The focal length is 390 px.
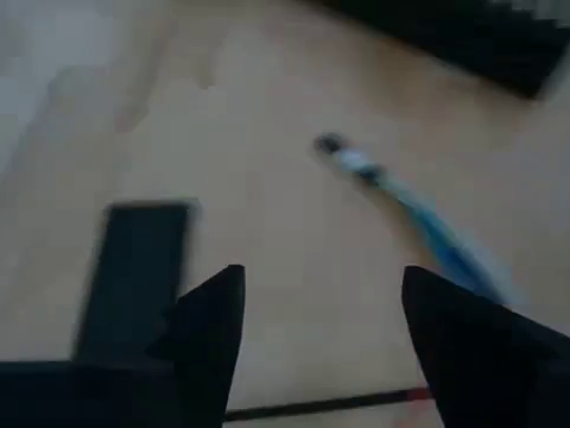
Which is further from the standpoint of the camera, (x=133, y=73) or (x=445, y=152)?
(x=133, y=73)

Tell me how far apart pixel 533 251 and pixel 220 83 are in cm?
21.6

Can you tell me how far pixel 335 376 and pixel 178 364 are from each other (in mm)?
143

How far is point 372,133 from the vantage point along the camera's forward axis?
9.35 inches

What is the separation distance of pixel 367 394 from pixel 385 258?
0.221 ft

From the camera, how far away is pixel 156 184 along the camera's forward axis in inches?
9.46

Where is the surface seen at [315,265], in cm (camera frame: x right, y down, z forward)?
(1.6, 2.8, 20.9)

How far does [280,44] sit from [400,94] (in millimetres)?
94

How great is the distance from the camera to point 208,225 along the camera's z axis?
0.23m

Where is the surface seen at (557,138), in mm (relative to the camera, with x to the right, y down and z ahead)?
(157, -43, 221)

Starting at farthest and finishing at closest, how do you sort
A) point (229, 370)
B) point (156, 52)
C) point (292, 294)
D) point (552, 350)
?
1. point (156, 52)
2. point (292, 294)
3. point (229, 370)
4. point (552, 350)

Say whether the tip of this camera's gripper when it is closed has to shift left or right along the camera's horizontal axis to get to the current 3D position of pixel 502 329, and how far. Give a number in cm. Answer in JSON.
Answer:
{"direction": "right", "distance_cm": 2.8}

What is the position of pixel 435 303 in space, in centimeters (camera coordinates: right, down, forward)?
(3.3, 2.0, 8.5)

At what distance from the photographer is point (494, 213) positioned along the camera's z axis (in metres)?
0.21

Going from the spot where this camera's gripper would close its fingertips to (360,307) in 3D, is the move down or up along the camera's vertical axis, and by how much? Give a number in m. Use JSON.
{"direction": "down", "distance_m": 0.028}

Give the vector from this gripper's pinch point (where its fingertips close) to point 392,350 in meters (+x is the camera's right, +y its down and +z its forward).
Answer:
(0.041, 0.047, 0.079)

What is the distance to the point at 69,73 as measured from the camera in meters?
0.29

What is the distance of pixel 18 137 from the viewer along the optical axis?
0.892ft

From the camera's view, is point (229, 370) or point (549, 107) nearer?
point (229, 370)

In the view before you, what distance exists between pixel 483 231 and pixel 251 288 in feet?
0.42

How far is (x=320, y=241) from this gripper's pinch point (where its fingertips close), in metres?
0.11

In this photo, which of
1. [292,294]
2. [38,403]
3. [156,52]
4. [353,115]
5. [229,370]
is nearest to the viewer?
[38,403]

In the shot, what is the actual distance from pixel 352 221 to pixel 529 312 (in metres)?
0.10

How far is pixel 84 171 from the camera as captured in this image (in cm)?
25.2

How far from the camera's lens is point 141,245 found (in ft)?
0.72

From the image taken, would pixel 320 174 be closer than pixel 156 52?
Yes

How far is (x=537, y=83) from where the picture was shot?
0.23 meters
